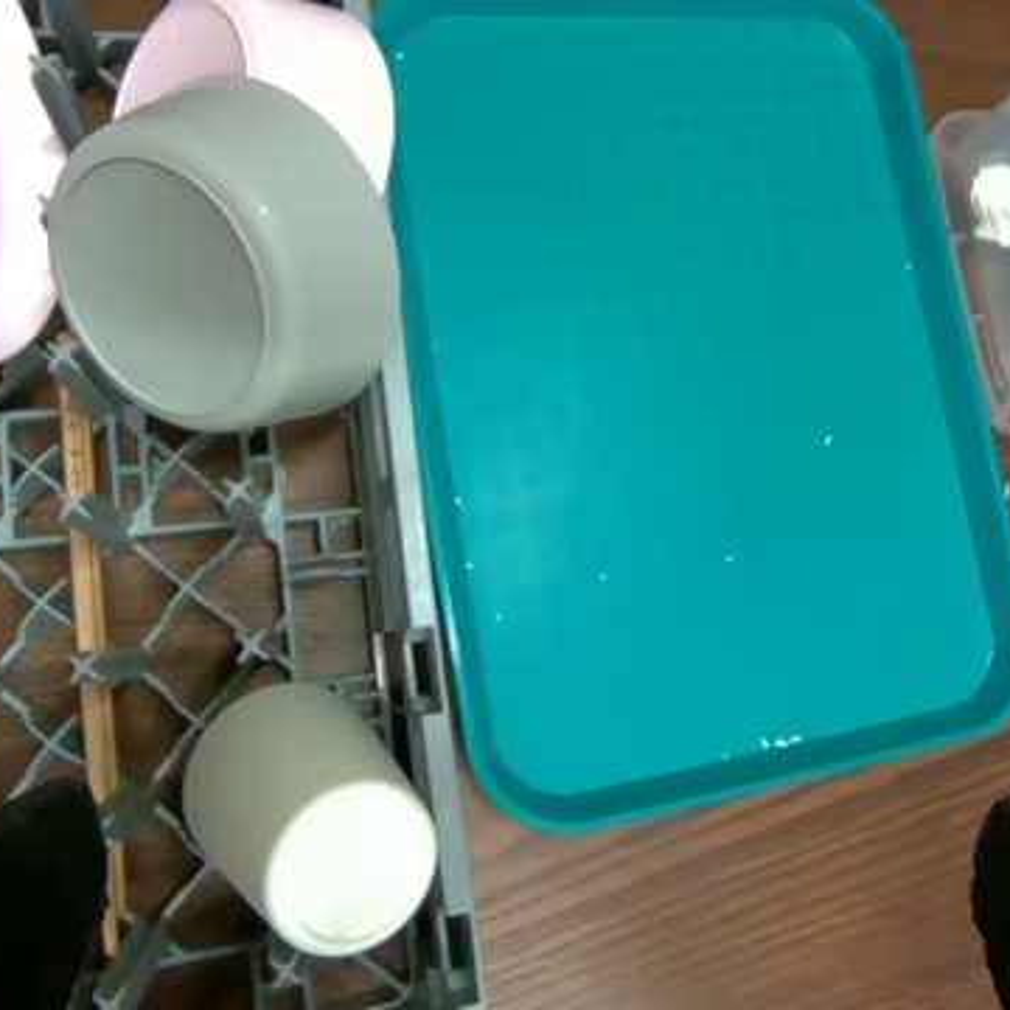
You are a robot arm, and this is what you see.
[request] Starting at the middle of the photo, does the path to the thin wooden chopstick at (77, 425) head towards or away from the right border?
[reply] away from
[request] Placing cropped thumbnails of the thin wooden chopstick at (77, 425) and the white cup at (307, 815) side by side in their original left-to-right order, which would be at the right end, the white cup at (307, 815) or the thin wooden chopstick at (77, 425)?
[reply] the white cup
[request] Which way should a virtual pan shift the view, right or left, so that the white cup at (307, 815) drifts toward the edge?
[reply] right
